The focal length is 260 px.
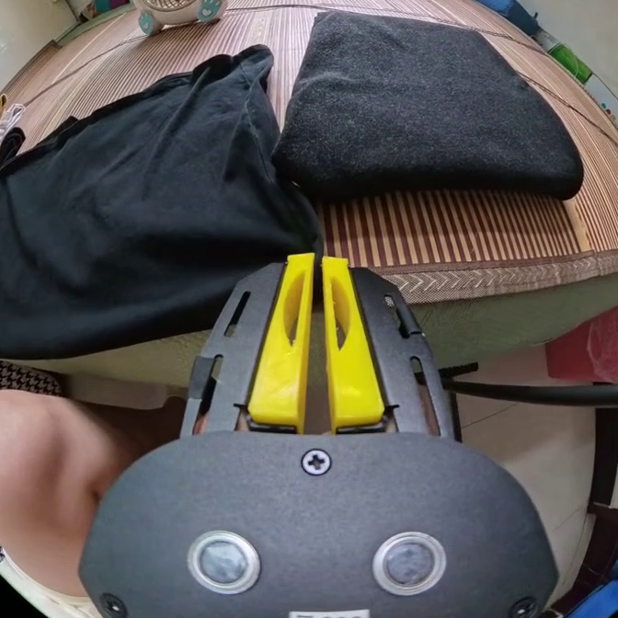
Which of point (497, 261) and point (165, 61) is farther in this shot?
point (165, 61)

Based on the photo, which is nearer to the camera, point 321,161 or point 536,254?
point 321,161

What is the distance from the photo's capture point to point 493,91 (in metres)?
0.206

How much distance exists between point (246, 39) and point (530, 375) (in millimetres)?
1324

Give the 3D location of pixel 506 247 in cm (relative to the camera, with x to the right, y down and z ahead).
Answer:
(21.2, -5.8, 21.9)

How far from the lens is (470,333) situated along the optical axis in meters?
0.238

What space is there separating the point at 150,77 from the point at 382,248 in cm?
53.8

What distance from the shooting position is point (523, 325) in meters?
0.242

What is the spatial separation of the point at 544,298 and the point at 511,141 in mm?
189

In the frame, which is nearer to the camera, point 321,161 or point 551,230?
point 321,161

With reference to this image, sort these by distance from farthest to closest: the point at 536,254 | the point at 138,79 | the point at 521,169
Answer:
1. the point at 138,79
2. the point at 536,254
3. the point at 521,169

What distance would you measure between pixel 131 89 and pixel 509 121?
24.91 inches

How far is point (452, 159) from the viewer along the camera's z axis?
184mm

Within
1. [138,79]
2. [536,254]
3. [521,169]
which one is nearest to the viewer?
[521,169]

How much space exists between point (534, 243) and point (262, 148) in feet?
1.068

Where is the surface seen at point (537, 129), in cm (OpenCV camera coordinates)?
(29.5, -21.7, 18.9)

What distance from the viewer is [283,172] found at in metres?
0.199

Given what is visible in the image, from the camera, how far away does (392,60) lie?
0.227 meters

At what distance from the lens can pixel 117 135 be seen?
0.261 meters

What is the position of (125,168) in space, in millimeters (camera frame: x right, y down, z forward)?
(-240, -166, 247)

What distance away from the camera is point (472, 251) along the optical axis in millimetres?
219

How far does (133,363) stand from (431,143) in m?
0.383

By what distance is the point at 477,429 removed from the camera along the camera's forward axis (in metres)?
0.695
